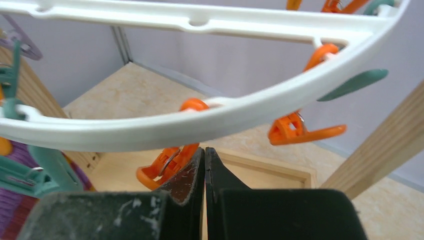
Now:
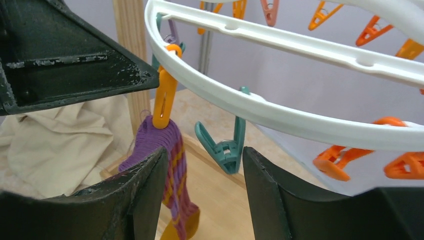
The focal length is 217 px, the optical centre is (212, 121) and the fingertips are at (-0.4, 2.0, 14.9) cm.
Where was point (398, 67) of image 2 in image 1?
[238, 20]
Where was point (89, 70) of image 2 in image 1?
out of view
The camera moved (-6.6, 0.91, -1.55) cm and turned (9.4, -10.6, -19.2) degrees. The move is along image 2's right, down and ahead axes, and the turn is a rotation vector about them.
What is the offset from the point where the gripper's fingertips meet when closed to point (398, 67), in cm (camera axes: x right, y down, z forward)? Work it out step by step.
Same point in image 1: (238, 20)
Lens distortion: small
With the camera's turn undone = (238, 20) rotated by (-9.4, 10.6, 19.2) degrees = (303, 76)
Disparity in x = 303 - 398 = -95 px
Pixels from centre = 303 - 212 = 91 px
Depth = (focal length * move right - pixels from centre * move ahead) / disparity = (217 * (-6.6) - 91 * (-1.55)) / (-95) = (-1432.2 - (-141.05)) / (-95) = -1291.15 / (-95) = 13.6 cm
Right of the camera ≈ 11.9 cm
Down from the camera ≈ -3.4 cm
From the fingertips = (right, down, depth) - fingertips = (11.9, -3.4, 13.6) - (-0.4, 2.0, 14.9) = (12.3, -5.4, -1.3) cm
Between the fingers? no
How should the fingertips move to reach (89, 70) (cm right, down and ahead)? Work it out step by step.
Same point in image 1: out of view, so can't triangulate
Depth by eye ≈ 12.9 cm
Right of the camera = (x - centre x) * depth / focal length = (89 - 212) * 12.9 / 217 = -7.3 cm
Down from the camera = (y - centre y) * depth / focal length = (70 - 121) * 12.9 / 217 = -3.0 cm
From the fingertips = (right, down, depth) - fingertips = (-7.3, -3.0, 12.9) - (-0.4, 2.0, 14.9) = (-6.9, -5.0, -2.0) cm
Between the fingers? no
